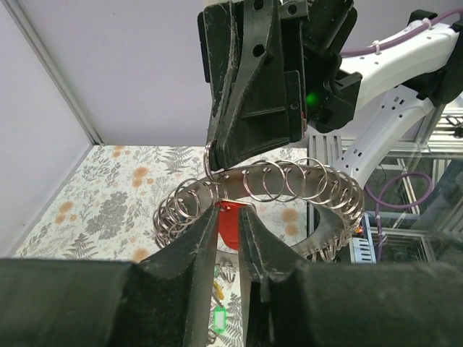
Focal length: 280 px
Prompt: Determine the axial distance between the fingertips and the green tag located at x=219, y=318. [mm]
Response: 51 mm

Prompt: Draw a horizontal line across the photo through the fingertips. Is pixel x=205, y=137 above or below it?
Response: above

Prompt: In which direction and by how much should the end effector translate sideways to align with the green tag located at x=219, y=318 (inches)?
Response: left by 0.9 in

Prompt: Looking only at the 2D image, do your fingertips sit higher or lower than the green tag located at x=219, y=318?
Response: higher

